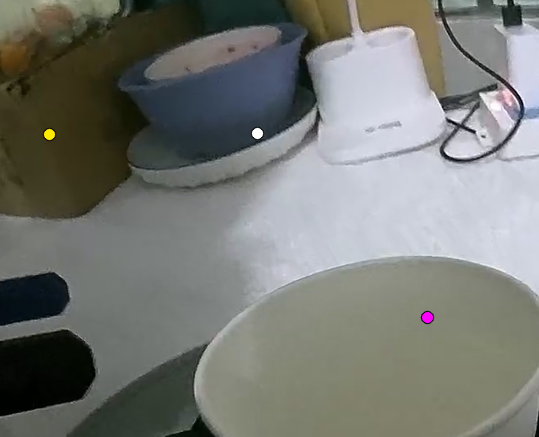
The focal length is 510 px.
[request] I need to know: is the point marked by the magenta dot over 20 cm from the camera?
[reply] No
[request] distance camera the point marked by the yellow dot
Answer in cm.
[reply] 39 cm
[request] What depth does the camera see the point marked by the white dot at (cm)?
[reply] 41 cm
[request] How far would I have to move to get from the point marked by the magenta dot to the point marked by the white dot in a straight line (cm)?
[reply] 32 cm
